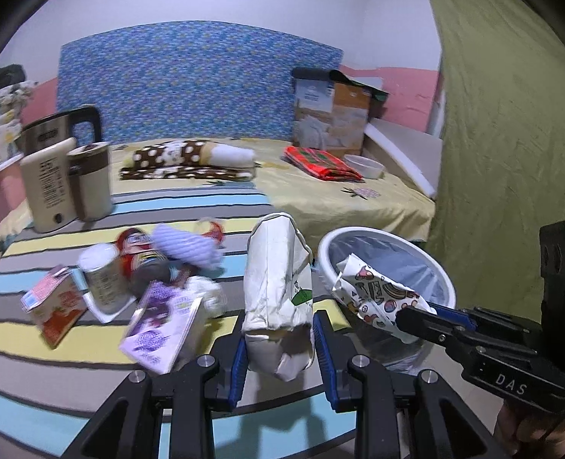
How far back from the lens is the crumpled white paper bag at (276, 270)? Answer in a sentence. The crumpled white paper bag at (276, 270) sits about 10.8 centimetres away.
Which is closer to the camera if you compare the white bottle at (104, 278) and the beige jug at (89, 179)? Answer in a sentence. The nearer one is the white bottle.
Which is nearer in depth, the snack wrapper at (139, 252) or the striped cloth at (97, 347)? Tell me briefly. The striped cloth, I think.
how far away is the beige jug at (89, 179) from the purple carton at (158, 326)
Tell me briefly. roughly 31.8 centimetres
From the camera's point of view, is the purple carton at (158, 326) more than 20 centimetres away? No.
What distance is the point at (87, 307) from the camera at? Tell me briefly. Close to 18.4 centimetres.
camera to the point at (396, 189) longer than camera to the point at (271, 135)? No.
